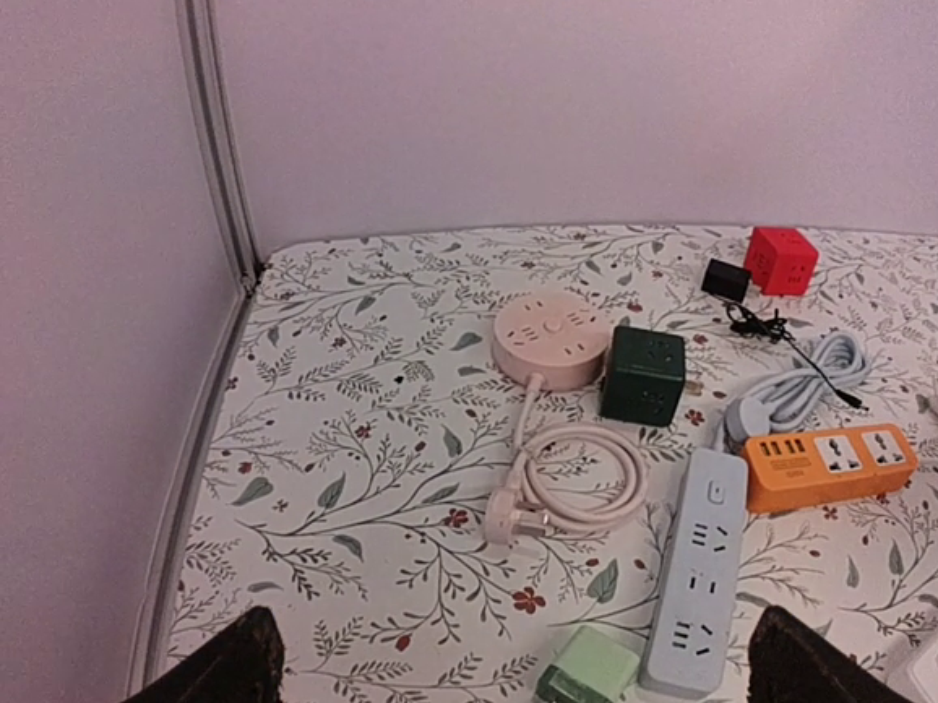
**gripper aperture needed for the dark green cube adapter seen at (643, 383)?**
My estimate is 5.9 centimetres.

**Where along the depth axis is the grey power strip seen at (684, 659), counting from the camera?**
I'd say 26.2 centimetres.

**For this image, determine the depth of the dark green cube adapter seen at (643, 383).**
It's about 39.7 centimetres away.

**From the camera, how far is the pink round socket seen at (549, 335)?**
Roughly 45.9 centimetres.

